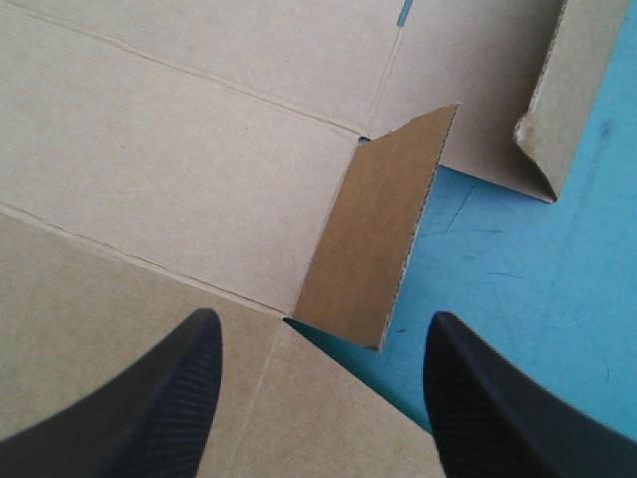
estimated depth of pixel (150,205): 260 mm
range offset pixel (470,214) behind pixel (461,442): 155 mm
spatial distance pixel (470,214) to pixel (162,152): 163 mm
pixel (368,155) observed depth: 233 mm
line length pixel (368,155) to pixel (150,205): 118 mm
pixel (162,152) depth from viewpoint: 261 mm
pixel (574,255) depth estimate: 247 mm
